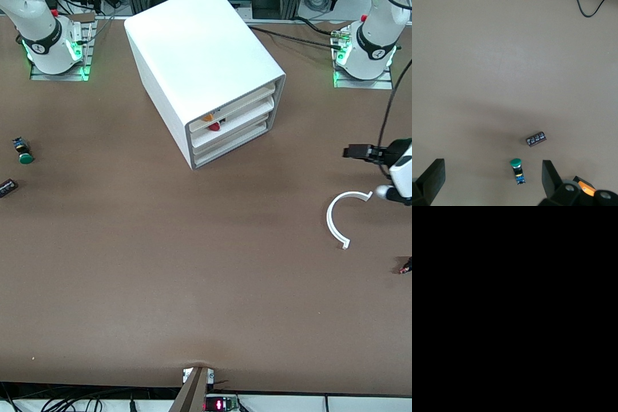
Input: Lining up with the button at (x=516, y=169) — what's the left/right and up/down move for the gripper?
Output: It needs 50 millimeters right and 203 millimeters down.
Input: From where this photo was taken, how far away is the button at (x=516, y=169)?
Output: Estimated at 549 millimeters.
